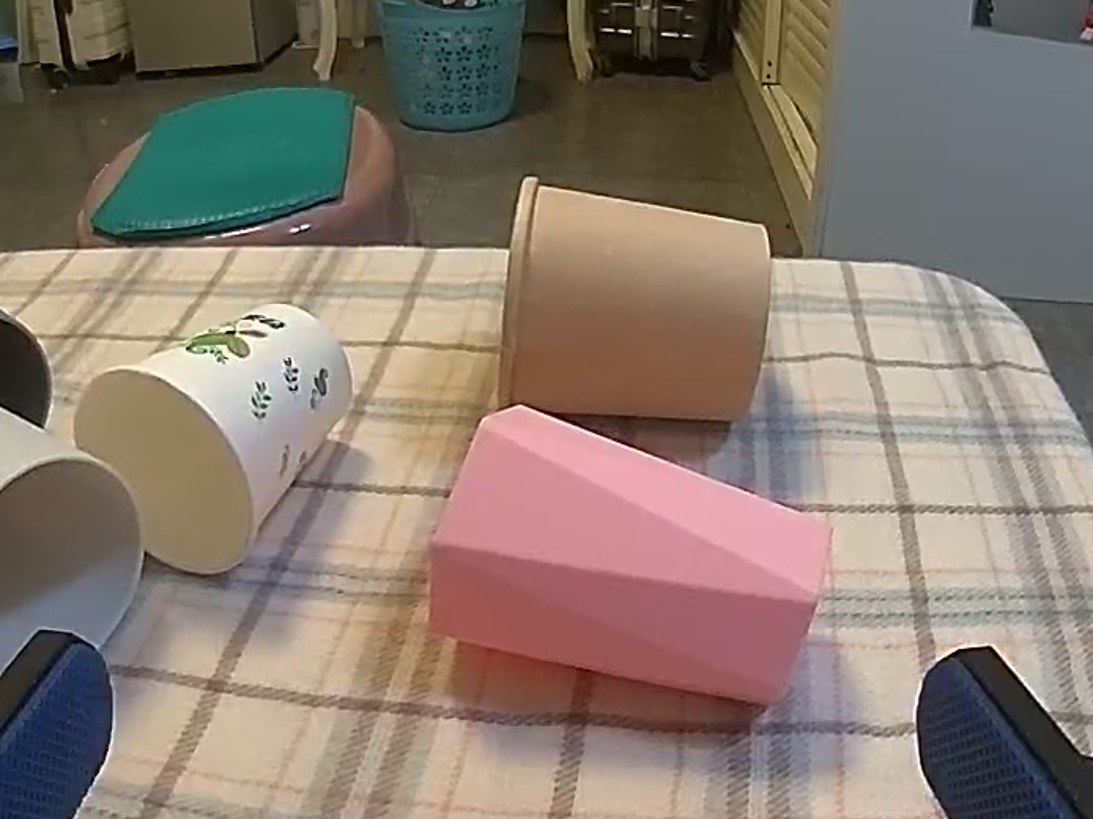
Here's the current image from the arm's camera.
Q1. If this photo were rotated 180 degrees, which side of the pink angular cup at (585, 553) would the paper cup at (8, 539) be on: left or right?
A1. Right.

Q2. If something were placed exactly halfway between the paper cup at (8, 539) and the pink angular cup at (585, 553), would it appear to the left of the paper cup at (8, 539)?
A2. No.

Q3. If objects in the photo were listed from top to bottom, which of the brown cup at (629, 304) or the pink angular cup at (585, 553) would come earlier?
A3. The brown cup.

